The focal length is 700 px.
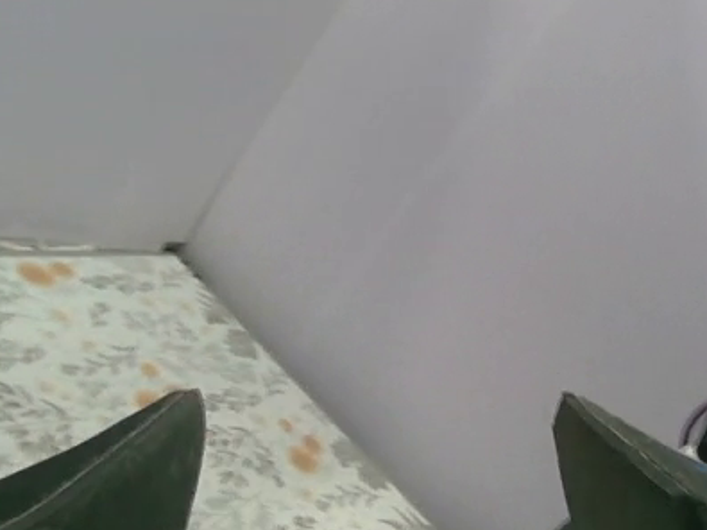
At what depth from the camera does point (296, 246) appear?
3.201 ft

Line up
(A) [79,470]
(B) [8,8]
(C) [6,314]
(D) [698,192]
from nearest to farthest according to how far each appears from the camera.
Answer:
1. (A) [79,470]
2. (B) [8,8]
3. (C) [6,314]
4. (D) [698,192]

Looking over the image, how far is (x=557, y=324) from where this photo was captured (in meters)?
0.819

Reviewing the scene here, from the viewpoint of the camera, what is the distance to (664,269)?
30.11 inches

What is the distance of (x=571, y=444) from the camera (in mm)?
129

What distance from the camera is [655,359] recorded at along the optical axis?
0.768 metres

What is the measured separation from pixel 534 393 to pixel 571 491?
2.404ft

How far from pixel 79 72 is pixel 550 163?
0.517 metres

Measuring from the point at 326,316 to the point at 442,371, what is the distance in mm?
179

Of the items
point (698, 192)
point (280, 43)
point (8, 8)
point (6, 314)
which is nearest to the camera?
point (8, 8)

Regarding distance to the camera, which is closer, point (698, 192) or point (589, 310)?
point (698, 192)

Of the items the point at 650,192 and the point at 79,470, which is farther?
the point at 650,192

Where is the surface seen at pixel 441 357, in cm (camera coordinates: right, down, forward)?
(11.2, 11.7, 88.3)

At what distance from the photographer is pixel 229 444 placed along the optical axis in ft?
2.387

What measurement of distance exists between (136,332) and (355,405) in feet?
0.994

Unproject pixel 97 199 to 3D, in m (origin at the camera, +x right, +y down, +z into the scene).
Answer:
(-0.307, -0.077, 0.865)

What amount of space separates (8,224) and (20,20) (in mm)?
239

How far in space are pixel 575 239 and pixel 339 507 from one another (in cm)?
40.7

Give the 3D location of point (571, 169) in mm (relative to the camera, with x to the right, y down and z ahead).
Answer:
(253, -110, 812)

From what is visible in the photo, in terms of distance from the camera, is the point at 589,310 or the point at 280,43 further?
the point at 280,43

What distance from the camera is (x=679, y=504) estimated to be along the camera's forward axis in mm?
82

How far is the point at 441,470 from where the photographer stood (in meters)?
0.880

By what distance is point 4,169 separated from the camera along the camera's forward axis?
737 mm
